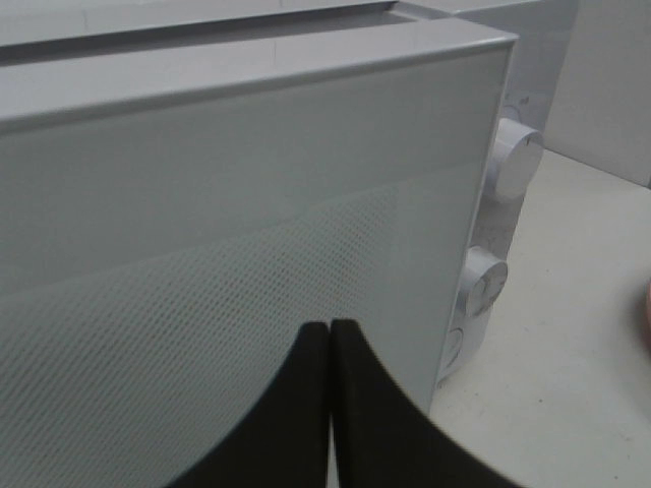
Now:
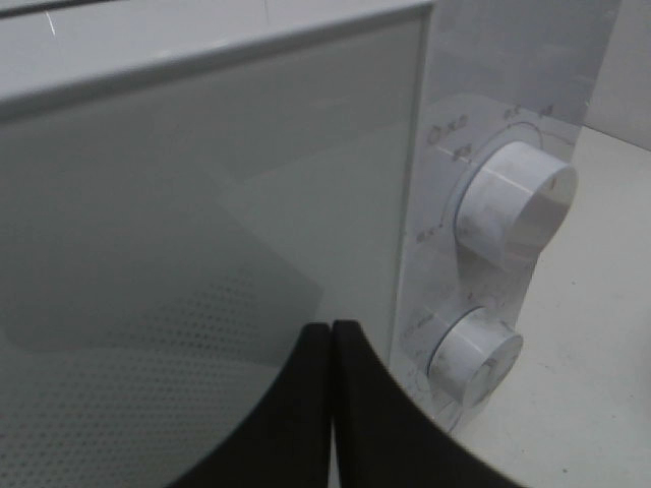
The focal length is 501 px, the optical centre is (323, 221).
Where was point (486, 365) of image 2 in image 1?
[483, 280]
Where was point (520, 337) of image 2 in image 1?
[505, 265]
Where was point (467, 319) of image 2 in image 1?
[471, 250]
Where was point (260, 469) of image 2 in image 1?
on the gripper
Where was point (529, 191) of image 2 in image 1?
[511, 146]
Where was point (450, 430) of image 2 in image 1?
[451, 363]
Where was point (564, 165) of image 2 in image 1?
[534, 130]
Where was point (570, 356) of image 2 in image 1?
[544, 323]
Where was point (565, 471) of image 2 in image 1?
[541, 400]
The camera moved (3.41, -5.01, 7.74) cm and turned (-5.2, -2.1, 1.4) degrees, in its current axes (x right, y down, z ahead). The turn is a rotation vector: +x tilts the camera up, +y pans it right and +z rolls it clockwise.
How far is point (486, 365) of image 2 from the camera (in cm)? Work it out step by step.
Same point in image 1: (483, 280)
Lens distortion: small
Without the rotation = (483, 280) rotated by (5.2, 2.1, -1.4) degrees = (503, 231)
Disparity in y = 231 - 365 = -134 px
Pixels from centre = 231 - 221 = 10 px
Depth = (focal length * move down - pixels from centre * move ahead) / disparity = (501 * (-5.01) - 10 * 7.74) / (-134) = (-2510.01 - 77.4) / (-134) = -2587.41 / (-134) = 19.3 cm
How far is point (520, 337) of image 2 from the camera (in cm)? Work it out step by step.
Same point in image 1: (505, 265)
Lens distortion: small
Without the rotation = (505, 265) rotated by (5.2, 2.1, -1.4) degrees = (526, 215)
Disparity in y = 215 - 337 = -122 px
Pixels from centre = 215 - 221 = -6 px
Depth = (focal length * move down - pixels from centre * move ahead) / disparity = (501 * (-5.01) - (-6) * 7.74) / (-122) = (-2510.01 - (-46.44)) / (-122) = -2463.57 / (-122) = 20.2 cm
